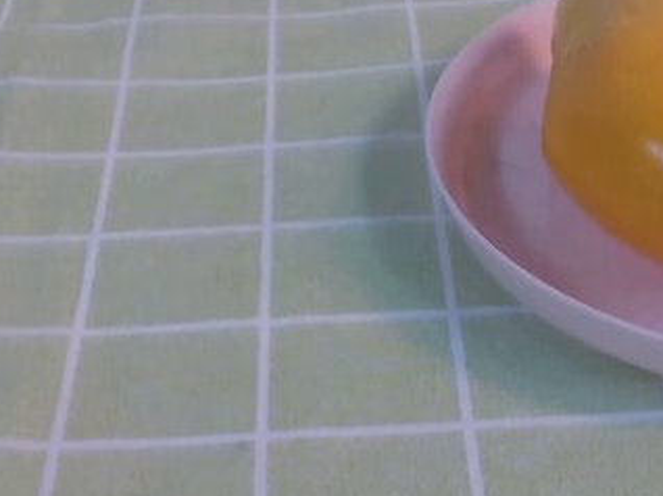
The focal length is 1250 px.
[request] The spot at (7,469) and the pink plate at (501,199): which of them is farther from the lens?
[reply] That would be the pink plate at (501,199).
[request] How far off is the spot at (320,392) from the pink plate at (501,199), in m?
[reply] That's roughly 0.087 m.
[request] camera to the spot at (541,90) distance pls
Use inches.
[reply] 15.6 in from the camera.
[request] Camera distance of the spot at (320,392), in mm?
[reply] The depth is 306 mm.
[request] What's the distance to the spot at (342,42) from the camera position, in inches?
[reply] Around 17.2 in.
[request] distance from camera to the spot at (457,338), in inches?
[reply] Its depth is about 12.5 in.
